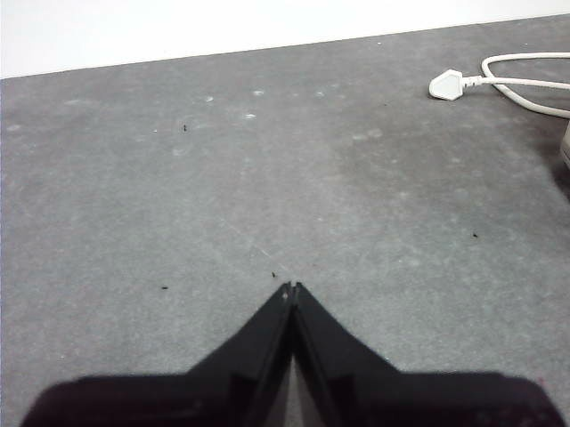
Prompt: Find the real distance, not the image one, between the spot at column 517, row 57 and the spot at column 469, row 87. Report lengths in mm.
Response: 138 mm

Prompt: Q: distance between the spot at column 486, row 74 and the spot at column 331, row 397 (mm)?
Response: 565 mm

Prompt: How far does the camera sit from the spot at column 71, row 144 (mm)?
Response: 455 mm

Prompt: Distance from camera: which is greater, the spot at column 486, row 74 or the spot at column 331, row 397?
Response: The spot at column 486, row 74

